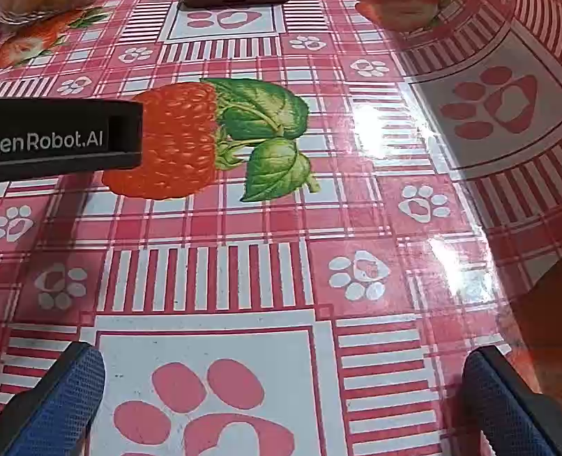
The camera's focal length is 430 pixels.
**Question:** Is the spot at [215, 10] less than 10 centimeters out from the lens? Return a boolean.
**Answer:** false

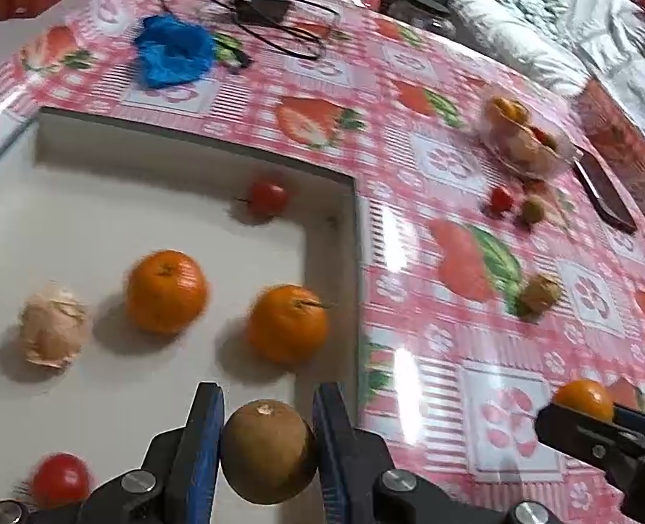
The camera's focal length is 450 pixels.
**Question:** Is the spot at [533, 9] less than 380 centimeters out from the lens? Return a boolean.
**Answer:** true

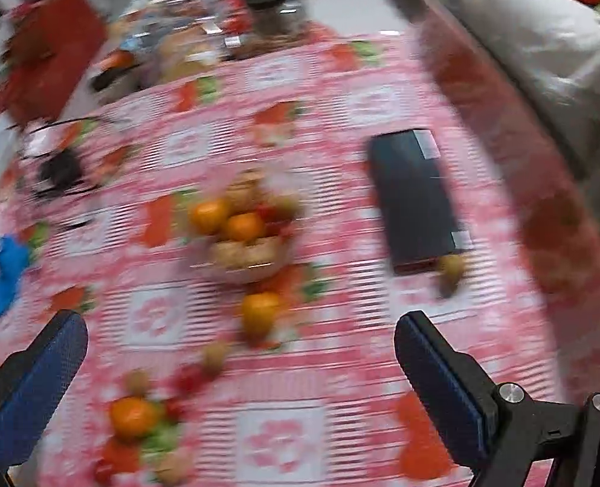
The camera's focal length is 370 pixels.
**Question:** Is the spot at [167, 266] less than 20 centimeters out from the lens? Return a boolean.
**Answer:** false

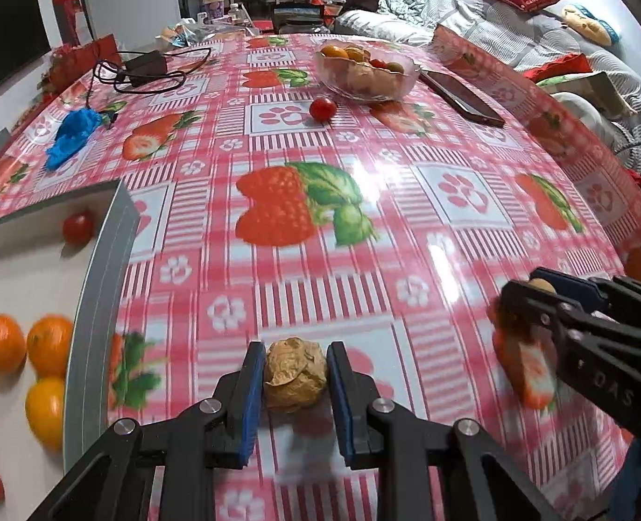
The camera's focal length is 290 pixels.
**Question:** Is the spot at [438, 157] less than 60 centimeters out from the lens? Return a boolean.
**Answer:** true

